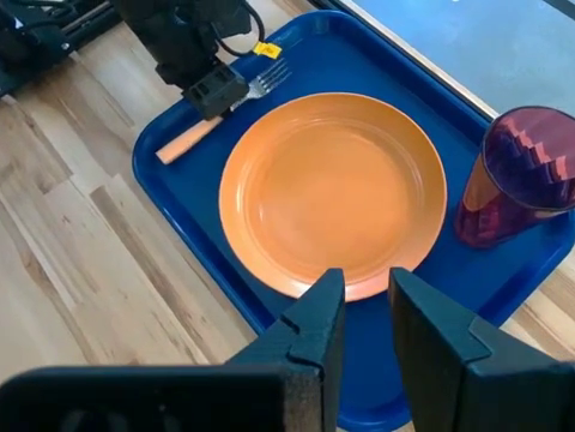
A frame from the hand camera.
(1) To check whether a tray fits between them, you run a ruler from the translucent dark-red plastic cup toward the wooden handle. Which way in the picture does it point, right or left?
Solution: left
(2) Is this statement false or true: the translucent dark-red plastic cup is not to the right of the wooden handle?
Solution: false
